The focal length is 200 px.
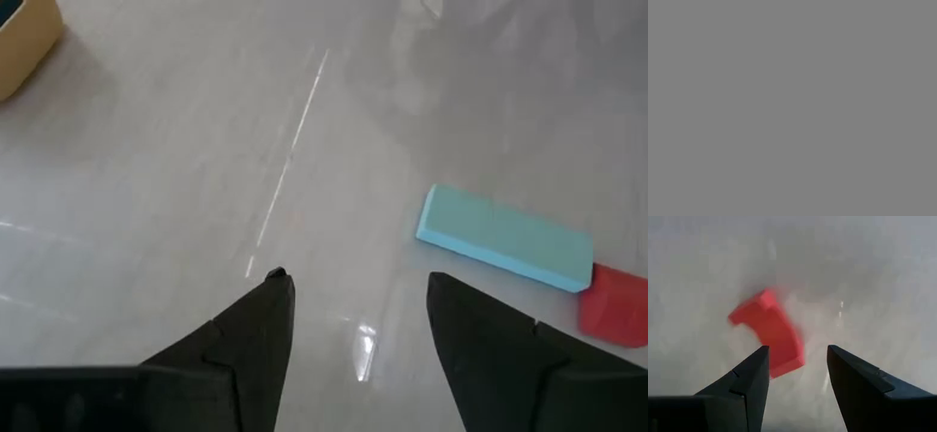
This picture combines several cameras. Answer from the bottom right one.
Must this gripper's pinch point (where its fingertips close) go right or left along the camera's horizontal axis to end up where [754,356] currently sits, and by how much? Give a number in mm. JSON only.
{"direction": "left", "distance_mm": 23}

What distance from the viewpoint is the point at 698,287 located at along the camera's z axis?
157 mm

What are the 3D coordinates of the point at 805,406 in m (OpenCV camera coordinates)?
(0.013, 0.083, 0.197)

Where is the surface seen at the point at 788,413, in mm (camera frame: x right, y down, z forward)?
(-4, 93, 201)

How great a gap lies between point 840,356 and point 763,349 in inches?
1.48

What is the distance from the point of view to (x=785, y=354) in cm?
15.7

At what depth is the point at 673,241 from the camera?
0.475 ft

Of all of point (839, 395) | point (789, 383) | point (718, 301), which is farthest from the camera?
point (789, 383)

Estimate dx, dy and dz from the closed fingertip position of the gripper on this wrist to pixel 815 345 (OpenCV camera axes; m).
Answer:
(0.013, 0.001, 0.062)

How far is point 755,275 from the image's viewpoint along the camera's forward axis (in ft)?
0.497

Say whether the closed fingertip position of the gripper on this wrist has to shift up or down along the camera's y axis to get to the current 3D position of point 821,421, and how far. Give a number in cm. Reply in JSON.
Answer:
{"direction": "down", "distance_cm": 8.3}

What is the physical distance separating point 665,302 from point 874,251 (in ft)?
0.568

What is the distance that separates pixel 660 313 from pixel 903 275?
201 millimetres

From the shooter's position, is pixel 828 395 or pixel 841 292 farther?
pixel 828 395

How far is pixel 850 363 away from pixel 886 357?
0.108m

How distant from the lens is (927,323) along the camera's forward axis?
0.159 metres

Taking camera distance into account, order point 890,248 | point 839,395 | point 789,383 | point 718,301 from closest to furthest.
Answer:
1. point 839,395
2. point 890,248
3. point 718,301
4. point 789,383

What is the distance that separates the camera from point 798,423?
0.205m

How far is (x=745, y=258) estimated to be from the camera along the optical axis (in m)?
0.147

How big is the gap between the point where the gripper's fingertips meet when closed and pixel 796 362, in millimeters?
47

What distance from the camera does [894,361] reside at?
0.567 feet

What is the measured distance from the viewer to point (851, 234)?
0.452ft

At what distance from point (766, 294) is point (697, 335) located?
0.253 ft

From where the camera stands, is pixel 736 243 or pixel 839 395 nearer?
pixel 839 395

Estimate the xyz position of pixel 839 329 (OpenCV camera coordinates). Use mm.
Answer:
(39, 4, 164)

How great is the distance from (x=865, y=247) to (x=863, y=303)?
0.041m

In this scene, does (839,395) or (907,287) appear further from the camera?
(907,287)
